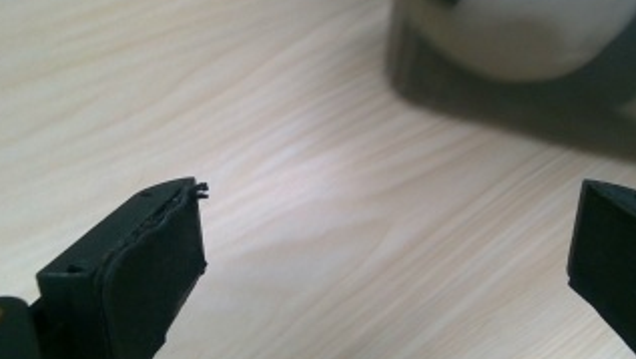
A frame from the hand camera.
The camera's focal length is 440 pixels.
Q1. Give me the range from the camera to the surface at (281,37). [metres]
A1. 0.262 m

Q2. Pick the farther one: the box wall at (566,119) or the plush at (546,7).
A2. the box wall

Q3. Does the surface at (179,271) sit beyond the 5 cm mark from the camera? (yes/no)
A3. yes

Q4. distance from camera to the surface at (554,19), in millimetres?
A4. 165 mm

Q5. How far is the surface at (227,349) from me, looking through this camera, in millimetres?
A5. 172 mm

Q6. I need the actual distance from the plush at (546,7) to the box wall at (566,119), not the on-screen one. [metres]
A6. 0.071 m

